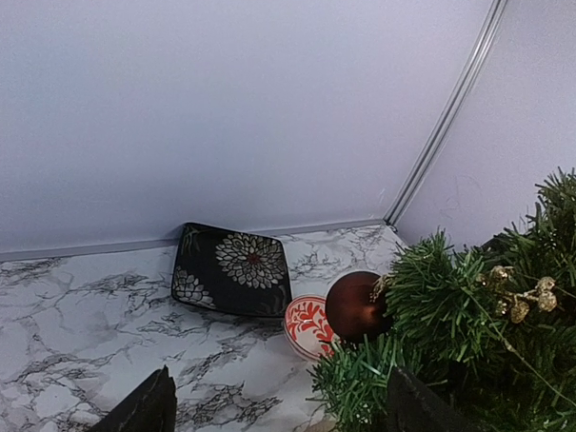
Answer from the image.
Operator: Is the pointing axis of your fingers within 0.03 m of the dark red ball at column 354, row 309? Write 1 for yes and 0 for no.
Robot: 0
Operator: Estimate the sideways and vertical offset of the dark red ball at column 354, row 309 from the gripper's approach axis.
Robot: Shift 4.5 cm right and 3.9 cm down.
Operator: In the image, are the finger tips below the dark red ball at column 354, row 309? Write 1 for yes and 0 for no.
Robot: 1.
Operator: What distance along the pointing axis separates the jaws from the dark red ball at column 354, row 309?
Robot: Something like 8.4 cm.
